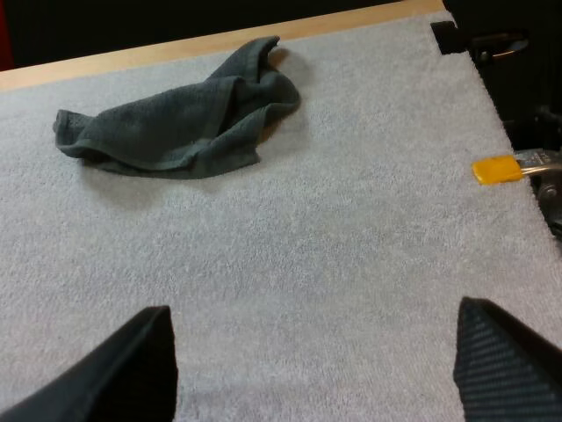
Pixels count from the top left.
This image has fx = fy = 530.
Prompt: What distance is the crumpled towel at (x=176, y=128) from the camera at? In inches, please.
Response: The crumpled towel at (x=176, y=128) sits about 19.6 in away.

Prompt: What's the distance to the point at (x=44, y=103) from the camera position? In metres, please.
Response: Roughly 0.625 m.

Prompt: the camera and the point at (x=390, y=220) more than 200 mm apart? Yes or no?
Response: Yes.

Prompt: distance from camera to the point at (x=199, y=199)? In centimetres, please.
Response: It's 46.1 cm away.

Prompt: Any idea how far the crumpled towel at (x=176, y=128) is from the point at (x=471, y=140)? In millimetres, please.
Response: 264 mm or so.

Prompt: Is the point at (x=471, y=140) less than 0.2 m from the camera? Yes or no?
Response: No.

